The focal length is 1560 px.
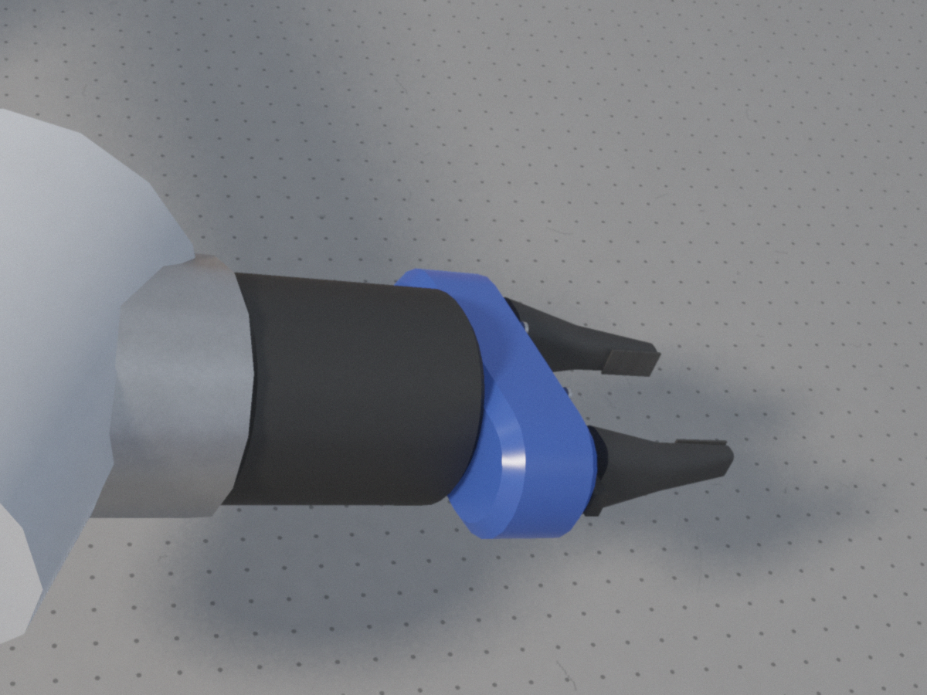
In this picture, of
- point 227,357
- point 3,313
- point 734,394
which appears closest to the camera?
point 3,313

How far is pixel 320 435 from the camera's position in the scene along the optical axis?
43.6cm

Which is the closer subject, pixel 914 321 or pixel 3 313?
pixel 3 313

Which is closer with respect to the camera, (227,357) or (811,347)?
(227,357)

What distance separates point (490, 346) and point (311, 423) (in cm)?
7.5

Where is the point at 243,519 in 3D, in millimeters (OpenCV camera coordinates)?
(-87, 68, 615)

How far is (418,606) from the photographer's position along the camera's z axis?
1.978ft

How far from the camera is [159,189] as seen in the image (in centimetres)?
73.9

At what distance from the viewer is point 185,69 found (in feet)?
2.650

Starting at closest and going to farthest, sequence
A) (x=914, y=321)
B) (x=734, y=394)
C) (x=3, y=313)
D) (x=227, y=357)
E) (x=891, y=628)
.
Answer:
1. (x=3, y=313)
2. (x=227, y=357)
3. (x=891, y=628)
4. (x=734, y=394)
5. (x=914, y=321)

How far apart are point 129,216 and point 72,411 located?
61 millimetres

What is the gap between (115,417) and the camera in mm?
401

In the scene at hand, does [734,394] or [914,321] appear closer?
[734,394]

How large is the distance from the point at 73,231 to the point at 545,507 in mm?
158

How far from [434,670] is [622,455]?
0.149 meters

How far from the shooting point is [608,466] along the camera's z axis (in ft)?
1.562

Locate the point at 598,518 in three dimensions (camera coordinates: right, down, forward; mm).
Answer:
(56, 72, 652)

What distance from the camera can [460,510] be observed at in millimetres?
473

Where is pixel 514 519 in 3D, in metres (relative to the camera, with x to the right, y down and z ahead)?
(0.015, 0.051, 0.457)

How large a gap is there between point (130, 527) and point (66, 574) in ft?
0.107

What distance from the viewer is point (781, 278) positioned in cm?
78.6

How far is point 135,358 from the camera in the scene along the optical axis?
1.323 feet

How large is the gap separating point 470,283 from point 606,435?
0.232 feet
